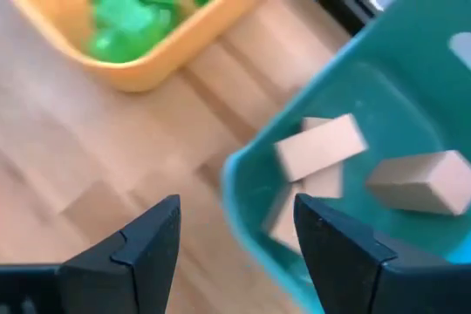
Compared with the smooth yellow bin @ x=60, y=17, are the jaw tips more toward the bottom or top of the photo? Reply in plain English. The jaw tips are closer to the bottom edge than the smooth yellow bin @ x=60, y=17.
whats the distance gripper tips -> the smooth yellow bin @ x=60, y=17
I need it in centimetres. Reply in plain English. Measured at the fingertips, my distance to the smooth yellow bin is 21.1 centimetres.
